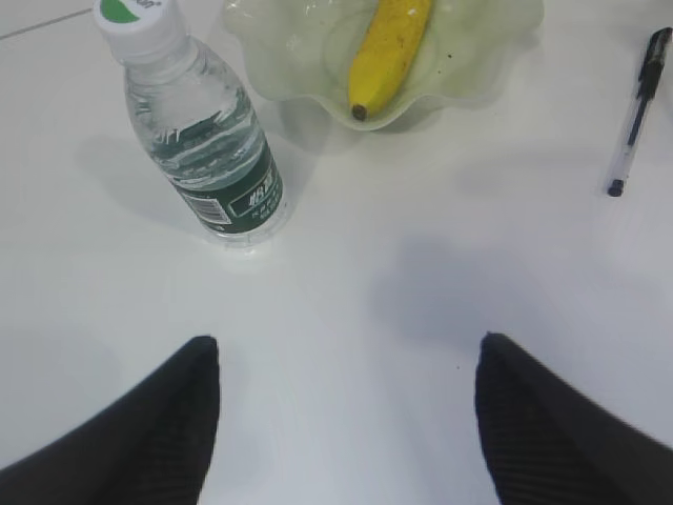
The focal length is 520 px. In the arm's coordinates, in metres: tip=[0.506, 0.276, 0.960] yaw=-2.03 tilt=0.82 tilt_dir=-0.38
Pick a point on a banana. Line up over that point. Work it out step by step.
Banana: at (384, 58)
Spot straight below the gripper: (368, 436)
Gap right in the image: about 0.016 m
Gap up in the image: about 0.241 m
Image right, in the arm's axes = (cos(yaw), sin(yaw)) = (cos(-2.03), sin(-2.03)) = (-0.443, -0.896)
Image up, in the arm's axes = (-sin(yaw), cos(yaw)) = (0.896, -0.443)
Move = gap right * image right + gap up * image up = 0.016 * (-0.443, -0.896) + 0.241 * (0.896, -0.443) = (0.209, -0.121) m
Target = tip + move = (0.506, 0.276) + (0.209, -0.121) = (0.715, 0.155) m
Distance to move = sqrt(0.209^2 + (-0.121)^2) = 0.241 m
Lined up to begin with (within 0.02 m)? 0.241 >= 0.02, so no
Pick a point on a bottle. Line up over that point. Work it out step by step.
Bottle: at (195, 123)
Spot straight below the gripper: (368, 436)
Gap right in the image: about -0.074 m
Gap up in the image: about 0.125 m
Image right, in the arm's axes = (cos(yaw), sin(yaw)) = (cos(-2.03), sin(-2.03)) = (-0.443, -0.896)
Image up, in the arm's axes = (-sin(yaw), cos(yaw)) = (0.896, -0.443)
Move = gap right * image right + gap up * image up = -0.074 * (-0.443, -0.896) + 0.125 * (0.896, -0.443) = (0.145, 0.011) m
Target = tip + move = (0.506, 0.276) + (0.145, 0.011) = (0.651, 0.287) m
Distance to move = sqrt(0.145^2 + 0.011^2) = 0.145 m
Lined up to begin with (within 0.02 m)? 0.145 >= 0.02, so no
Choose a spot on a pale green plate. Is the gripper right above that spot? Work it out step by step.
Pale green plate: at (300, 42)
Spot straight below the gripper: (368, 436)
Gap right in the image: about -0.049 m
Gap up in the image: about 0.294 m
Image right, in the arm's axes = (cos(yaw), sin(yaw)) = (cos(-2.03), sin(-2.03)) = (-0.443, -0.896)
Image up, in the arm's axes = (-sin(yaw), cos(yaw)) = (0.896, -0.443)
Move = gap right * image right + gap up * image up = -0.049 * (-0.443, -0.896) + 0.294 * (0.896, -0.443) = (0.285, -0.086) m
Target = tip + move = (0.506, 0.276) + (0.285, -0.086) = (0.791, 0.190) m
Distance to move = sqrt(0.285^2 + (-0.086)^2) = 0.298 m
Lined up (within 0.02 m)? 0.298 >= 0.02, so no
